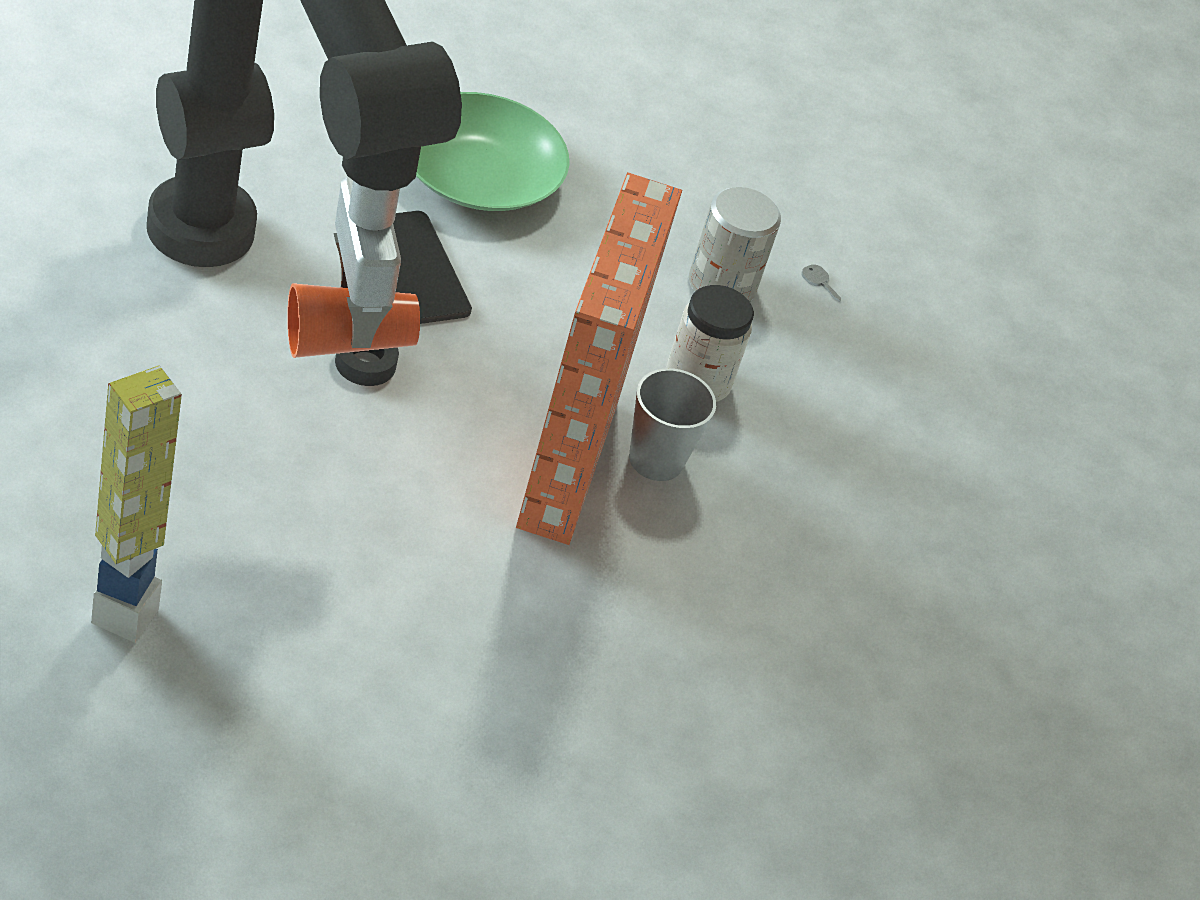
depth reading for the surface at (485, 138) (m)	2.72
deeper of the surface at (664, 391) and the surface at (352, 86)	surface at (664, 391)
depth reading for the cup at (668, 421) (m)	2.45
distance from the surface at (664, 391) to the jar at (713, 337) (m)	0.08
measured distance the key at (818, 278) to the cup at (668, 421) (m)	0.32
